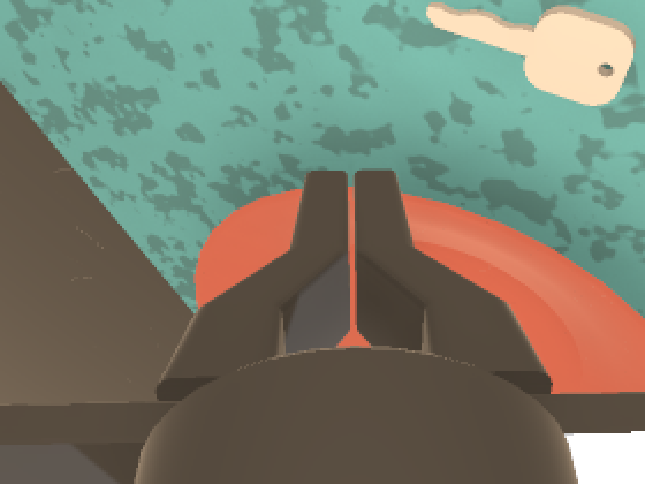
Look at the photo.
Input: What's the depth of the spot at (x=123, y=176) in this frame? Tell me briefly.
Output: The spot at (x=123, y=176) sits about 12.8in away.
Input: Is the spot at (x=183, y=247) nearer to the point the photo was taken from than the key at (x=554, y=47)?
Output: No.
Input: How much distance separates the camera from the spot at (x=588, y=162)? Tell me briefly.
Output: 9.0in from the camera.
